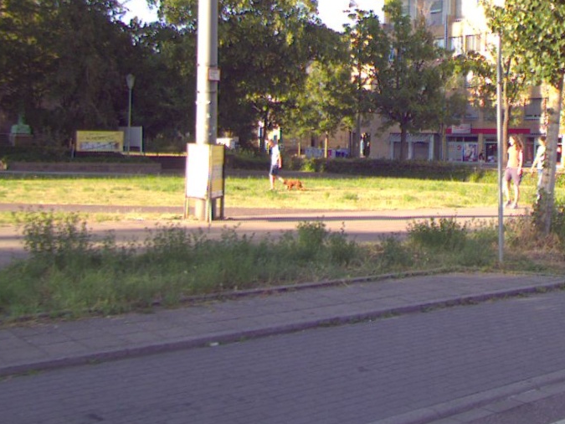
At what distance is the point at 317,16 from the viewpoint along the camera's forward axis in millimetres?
47695

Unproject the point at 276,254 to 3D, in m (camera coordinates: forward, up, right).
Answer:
(9.79, -0.47, -0.05)

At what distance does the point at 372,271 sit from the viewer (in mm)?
9161

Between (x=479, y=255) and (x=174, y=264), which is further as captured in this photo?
(x=479, y=255)

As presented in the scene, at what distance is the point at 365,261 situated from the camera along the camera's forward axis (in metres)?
9.56

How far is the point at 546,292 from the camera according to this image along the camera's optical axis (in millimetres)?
8826

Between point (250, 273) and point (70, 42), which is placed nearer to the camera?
point (250, 273)

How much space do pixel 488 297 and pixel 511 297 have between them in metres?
0.27

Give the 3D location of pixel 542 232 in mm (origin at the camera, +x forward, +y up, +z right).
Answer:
(11842, -297, 3799)

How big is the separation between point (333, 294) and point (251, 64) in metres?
40.3

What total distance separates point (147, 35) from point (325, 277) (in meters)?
37.2

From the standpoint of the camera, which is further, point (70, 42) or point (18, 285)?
point (70, 42)

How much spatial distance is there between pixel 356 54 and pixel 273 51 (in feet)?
30.7

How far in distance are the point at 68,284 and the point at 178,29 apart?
4137cm

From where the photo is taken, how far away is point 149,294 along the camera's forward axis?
7.75 meters

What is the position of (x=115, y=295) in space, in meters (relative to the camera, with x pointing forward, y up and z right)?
(7.52, -0.69, -1.45)

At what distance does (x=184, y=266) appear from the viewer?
8999 mm

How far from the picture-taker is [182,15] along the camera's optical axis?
40072 millimetres

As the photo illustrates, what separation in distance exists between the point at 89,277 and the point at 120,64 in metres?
39.2

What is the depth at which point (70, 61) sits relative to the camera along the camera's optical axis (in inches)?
1700

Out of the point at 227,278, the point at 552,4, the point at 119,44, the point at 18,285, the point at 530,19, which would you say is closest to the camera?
the point at 18,285

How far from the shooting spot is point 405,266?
32.4 feet

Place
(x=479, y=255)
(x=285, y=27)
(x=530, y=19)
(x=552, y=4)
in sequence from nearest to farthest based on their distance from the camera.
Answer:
(x=479, y=255), (x=552, y=4), (x=530, y=19), (x=285, y=27)
